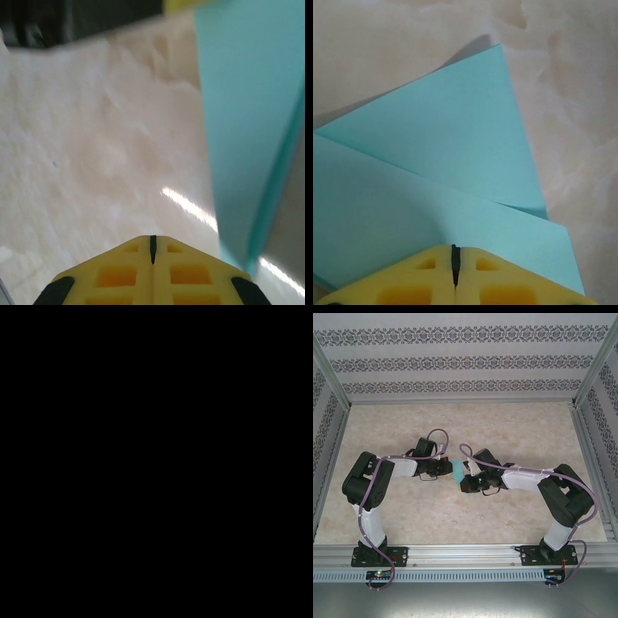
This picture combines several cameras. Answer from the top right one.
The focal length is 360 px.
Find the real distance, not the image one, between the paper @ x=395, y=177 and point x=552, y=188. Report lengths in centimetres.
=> approx. 6.5 cm
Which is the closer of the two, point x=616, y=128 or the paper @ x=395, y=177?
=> the paper @ x=395, y=177
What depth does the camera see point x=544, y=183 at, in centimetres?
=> approx. 12.5 cm
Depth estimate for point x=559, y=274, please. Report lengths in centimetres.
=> approx. 13.0 cm
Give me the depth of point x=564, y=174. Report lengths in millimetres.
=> approx. 133 mm
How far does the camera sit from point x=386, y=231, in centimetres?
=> approx. 8.4 cm
